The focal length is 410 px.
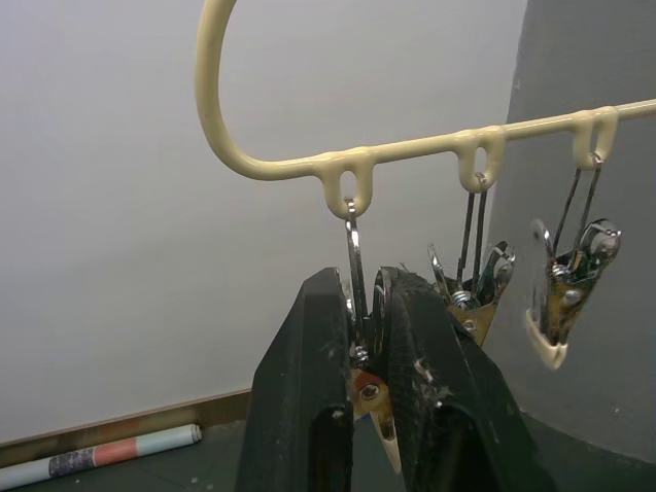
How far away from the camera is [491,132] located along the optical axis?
0.397 feet

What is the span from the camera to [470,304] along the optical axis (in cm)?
13.9

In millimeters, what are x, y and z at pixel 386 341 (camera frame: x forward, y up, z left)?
(87, -20, -12)

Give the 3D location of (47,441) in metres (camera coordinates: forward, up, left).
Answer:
(0.930, -0.457, 0.656)

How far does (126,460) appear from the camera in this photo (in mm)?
942

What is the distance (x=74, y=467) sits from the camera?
91.9 cm

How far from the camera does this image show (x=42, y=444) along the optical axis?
3.052 feet

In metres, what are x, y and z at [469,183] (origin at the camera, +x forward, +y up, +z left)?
(0.130, 0.020, -0.045)

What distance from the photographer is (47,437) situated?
3.038ft

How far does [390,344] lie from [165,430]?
108.4cm

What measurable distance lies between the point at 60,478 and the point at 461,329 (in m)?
1.178

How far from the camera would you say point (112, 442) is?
965mm

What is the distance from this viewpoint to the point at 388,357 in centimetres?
8.2

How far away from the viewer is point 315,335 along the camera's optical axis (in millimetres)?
70

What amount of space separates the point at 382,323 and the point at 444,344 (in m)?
0.020

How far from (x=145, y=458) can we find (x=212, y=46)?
111.0cm

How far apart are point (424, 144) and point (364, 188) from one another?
0.022m
